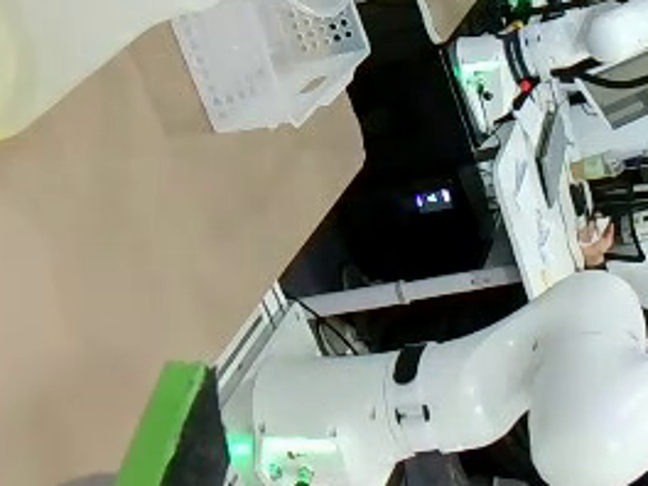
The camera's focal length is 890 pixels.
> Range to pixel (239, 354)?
912 millimetres.
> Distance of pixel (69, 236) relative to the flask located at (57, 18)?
163 millimetres.
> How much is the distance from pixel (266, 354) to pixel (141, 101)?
398 millimetres.
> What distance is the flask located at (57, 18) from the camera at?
408 millimetres.
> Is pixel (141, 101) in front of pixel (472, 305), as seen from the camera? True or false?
True.
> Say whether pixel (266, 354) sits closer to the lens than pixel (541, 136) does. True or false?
True.
